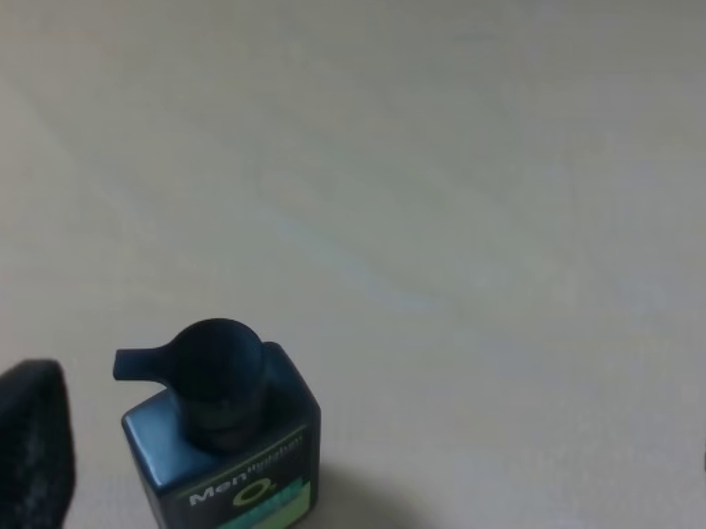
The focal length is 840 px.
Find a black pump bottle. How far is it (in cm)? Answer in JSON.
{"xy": [222, 433], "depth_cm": 27.6}
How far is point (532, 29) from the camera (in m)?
0.613
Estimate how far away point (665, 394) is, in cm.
42.6
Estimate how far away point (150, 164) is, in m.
0.508
